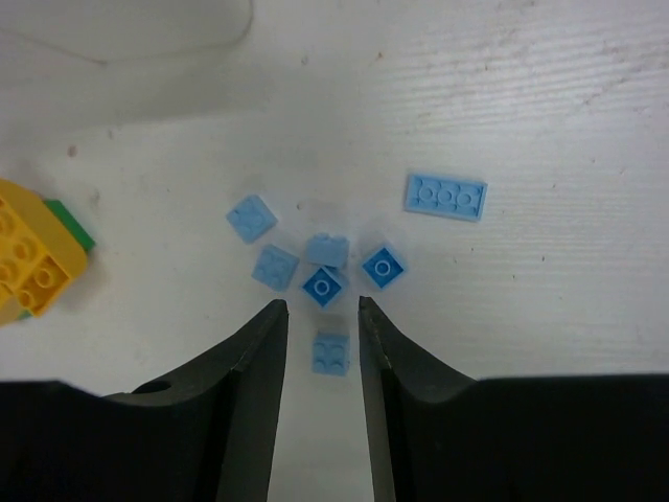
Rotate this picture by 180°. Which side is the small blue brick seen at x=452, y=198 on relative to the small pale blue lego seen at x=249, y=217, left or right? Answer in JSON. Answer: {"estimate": "left"}
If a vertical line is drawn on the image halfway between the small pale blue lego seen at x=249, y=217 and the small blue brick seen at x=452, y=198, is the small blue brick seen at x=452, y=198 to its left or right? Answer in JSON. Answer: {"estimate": "right"}
